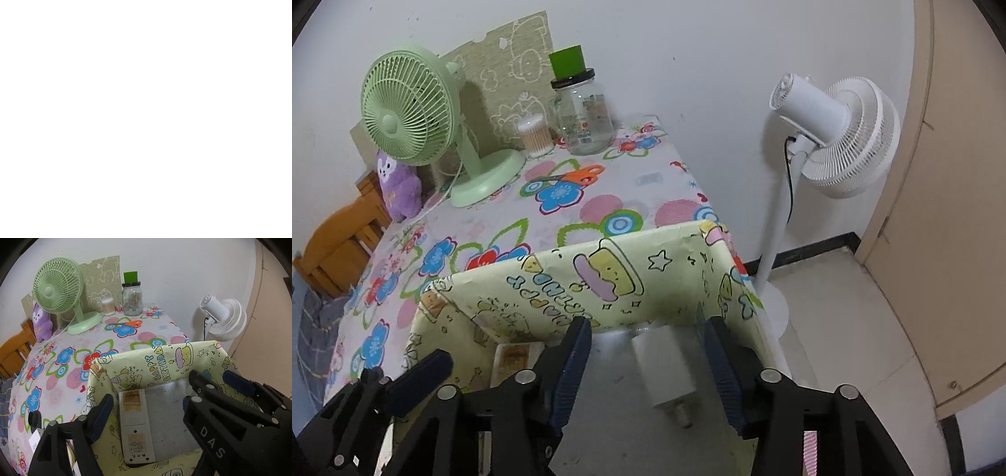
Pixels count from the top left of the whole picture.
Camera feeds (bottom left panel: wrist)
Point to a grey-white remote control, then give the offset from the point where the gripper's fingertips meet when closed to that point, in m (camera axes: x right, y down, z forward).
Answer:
[136, 426], offset (-0.016, 0.053, 0.015)

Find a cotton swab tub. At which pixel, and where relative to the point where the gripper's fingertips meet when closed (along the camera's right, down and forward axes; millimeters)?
[108, 306], offset (-170, -292, 291)

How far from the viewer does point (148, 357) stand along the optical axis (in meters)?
0.15

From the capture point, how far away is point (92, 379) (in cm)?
11.8

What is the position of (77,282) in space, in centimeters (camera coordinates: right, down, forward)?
(-20.7, -24.7, 21.4)

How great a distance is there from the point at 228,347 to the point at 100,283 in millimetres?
1281

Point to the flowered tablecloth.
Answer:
(73,355)

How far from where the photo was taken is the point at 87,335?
356 millimetres

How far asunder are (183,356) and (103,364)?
0.11m

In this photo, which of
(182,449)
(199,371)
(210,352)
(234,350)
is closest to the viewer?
(182,449)

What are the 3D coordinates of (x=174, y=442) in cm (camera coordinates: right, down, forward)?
(4.3, 12.1, 14.4)

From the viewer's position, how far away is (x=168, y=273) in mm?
421

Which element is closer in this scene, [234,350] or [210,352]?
[210,352]

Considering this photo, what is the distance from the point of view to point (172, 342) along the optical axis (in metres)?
0.31

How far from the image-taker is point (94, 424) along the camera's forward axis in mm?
66

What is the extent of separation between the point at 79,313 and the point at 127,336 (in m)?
0.26

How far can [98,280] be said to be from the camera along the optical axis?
372 millimetres

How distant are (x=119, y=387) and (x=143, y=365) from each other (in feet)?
0.21

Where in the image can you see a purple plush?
(42, 322)

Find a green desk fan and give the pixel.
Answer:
(58, 291)

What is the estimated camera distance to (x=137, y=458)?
11.5 cm

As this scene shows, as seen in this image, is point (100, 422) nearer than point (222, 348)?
Yes
